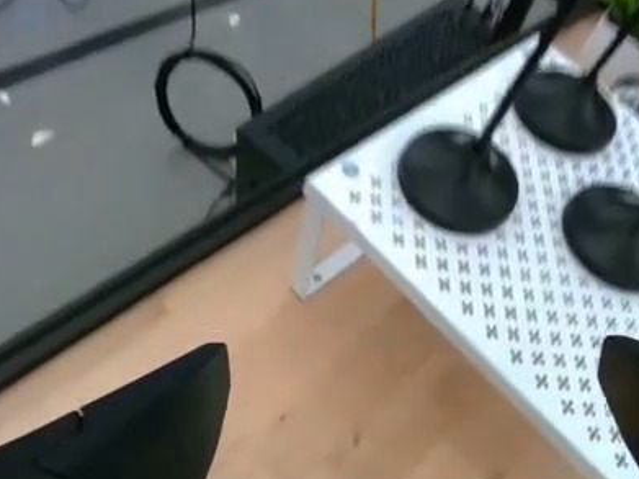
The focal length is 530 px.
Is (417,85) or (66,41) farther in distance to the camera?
(66,41)

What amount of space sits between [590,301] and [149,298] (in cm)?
28.0

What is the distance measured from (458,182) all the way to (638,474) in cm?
15.9

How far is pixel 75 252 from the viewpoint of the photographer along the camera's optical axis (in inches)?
51.05

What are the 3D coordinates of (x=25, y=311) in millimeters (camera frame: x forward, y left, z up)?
(1207, 645, -160)

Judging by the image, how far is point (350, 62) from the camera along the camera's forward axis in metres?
0.935

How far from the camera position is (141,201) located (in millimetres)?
1391

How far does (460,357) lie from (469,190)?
0.532 ft

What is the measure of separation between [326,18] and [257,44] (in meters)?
0.285

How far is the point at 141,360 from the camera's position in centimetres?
35.2

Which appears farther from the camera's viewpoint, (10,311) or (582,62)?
(10,311)

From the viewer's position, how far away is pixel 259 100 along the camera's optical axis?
4.454 ft

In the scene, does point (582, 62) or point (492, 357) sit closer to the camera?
point (492, 357)

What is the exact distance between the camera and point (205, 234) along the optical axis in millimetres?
388

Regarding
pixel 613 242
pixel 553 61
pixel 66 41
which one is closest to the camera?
pixel 613 242

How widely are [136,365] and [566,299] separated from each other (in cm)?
26.5

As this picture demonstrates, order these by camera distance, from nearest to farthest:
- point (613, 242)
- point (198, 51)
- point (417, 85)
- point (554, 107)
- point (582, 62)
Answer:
point (613, 242), point (554, 107), point (582, 62), point (417, 85), point (198, 51)

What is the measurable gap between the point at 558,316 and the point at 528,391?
0.045 m

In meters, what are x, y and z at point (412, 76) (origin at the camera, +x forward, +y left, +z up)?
(0.935, -0.165, 0.287)

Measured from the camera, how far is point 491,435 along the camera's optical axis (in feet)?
1.165

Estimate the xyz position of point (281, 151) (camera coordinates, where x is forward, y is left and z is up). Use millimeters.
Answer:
(811, 55, 132)

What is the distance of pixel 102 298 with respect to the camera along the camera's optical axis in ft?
1.158

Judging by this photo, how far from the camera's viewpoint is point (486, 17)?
3.435ft
